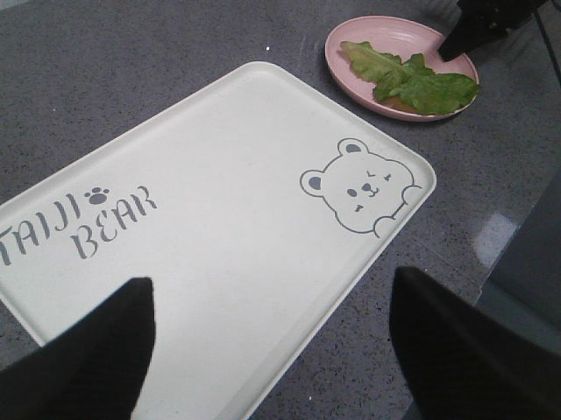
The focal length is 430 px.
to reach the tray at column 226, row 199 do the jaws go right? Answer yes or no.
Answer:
no
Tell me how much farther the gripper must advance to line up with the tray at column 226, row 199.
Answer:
0.286 metres
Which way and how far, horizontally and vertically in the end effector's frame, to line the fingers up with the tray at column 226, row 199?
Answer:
0.038 metres to the left, 0.088 metres down
